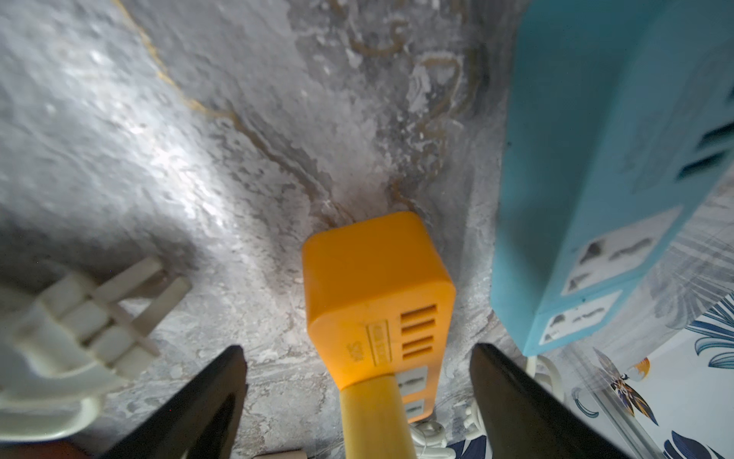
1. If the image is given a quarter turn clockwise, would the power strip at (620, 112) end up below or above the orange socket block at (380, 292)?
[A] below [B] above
A
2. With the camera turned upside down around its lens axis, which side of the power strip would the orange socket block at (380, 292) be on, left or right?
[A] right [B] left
A
